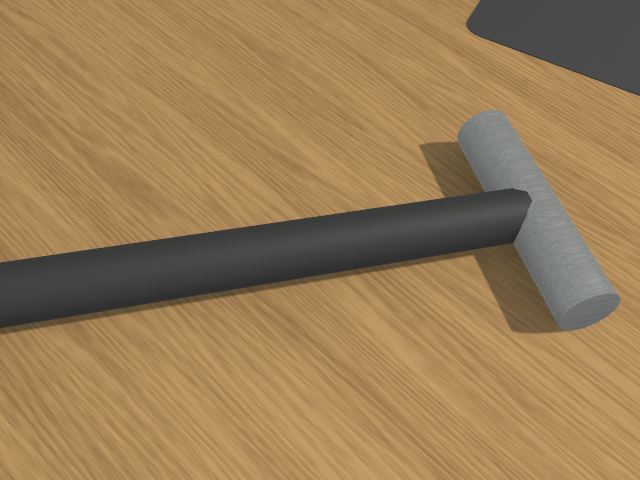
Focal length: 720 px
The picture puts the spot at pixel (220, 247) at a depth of 28.0 cm.
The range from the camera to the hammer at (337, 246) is 29.0 cm.
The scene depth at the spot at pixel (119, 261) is 27.1 cm.
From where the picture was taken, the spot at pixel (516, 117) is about 38.7 cm away.
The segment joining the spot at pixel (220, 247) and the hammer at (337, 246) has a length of 4.7 cm.
